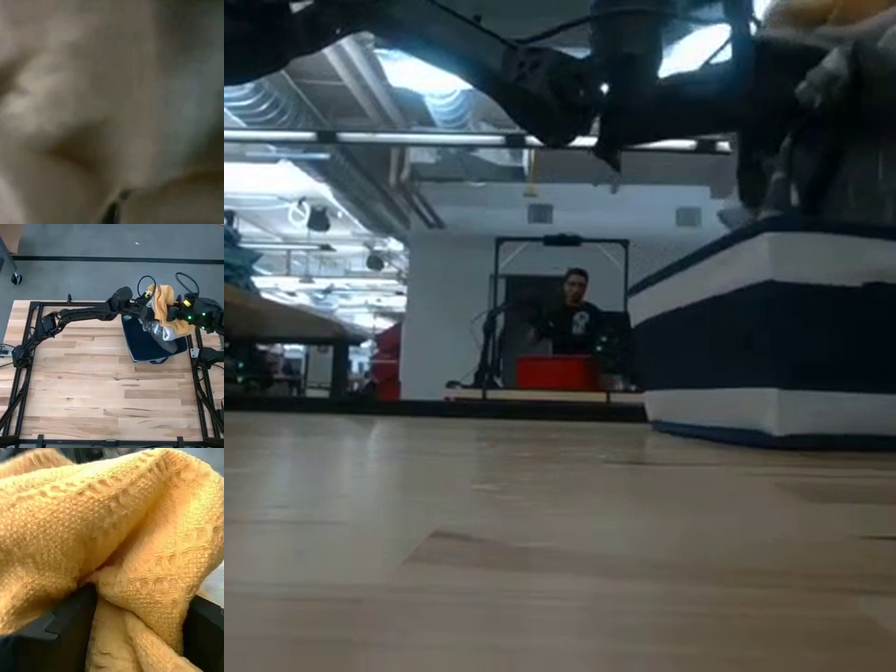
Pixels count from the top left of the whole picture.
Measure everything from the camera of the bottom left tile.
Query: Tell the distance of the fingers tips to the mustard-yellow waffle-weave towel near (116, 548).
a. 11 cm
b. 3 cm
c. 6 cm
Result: b
